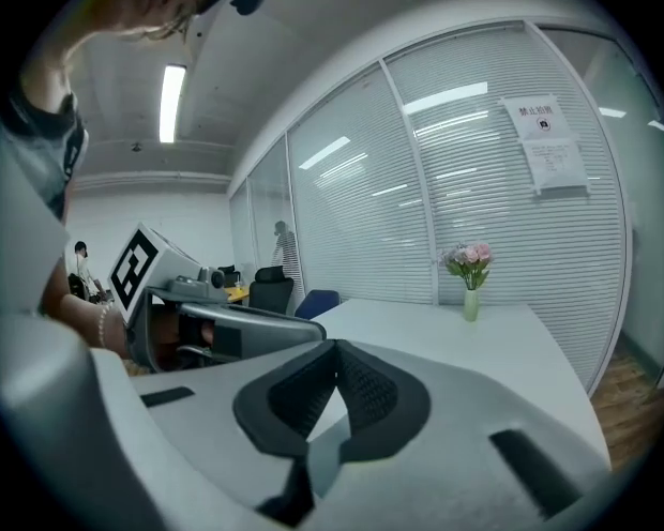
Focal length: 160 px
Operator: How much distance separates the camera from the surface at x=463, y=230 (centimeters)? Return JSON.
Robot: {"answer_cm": 61.3}
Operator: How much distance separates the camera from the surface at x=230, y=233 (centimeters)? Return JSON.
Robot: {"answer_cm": 295.1}
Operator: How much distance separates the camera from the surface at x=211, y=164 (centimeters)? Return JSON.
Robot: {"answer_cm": 254.8}
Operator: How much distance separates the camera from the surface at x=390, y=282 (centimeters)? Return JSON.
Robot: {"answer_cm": 91.4}
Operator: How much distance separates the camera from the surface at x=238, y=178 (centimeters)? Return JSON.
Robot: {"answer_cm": 235.1}
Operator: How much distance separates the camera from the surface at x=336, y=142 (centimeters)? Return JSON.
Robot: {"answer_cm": 99.4}
